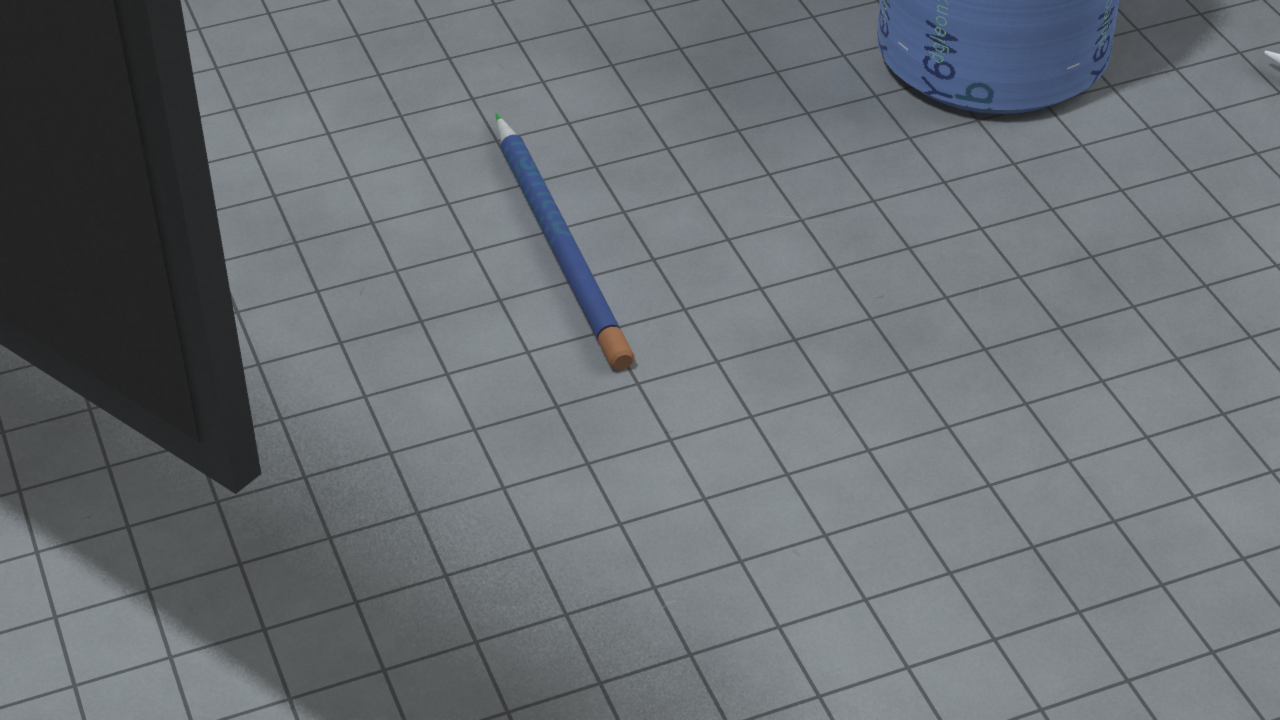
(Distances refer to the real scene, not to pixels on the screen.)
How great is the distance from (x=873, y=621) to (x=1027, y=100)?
0.713ft

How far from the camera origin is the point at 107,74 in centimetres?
45.6

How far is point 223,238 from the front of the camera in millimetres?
711

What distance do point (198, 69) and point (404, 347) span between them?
0.157 meters

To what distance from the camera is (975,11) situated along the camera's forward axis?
2.368 feet

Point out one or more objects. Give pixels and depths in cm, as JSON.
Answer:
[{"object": "pen", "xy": [565, 249], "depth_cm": 69.4}]

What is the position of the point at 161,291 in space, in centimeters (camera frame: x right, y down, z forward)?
(-10.0, -1.4, 49.1)

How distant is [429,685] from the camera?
1.913 feet

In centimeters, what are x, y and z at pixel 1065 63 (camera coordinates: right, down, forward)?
(13.3, -9.3, 73.7)

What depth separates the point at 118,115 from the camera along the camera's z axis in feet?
1.515

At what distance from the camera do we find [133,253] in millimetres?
489

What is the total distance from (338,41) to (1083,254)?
25.9cm

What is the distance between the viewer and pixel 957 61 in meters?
0.736

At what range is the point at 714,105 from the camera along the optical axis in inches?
29.84

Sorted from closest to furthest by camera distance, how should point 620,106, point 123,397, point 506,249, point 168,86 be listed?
point 168,86
point 123,397
point 506,249
point 620,106

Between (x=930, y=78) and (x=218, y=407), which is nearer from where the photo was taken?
(x=218, y=407)

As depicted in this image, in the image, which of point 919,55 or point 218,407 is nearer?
point 218,407

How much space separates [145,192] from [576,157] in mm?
280
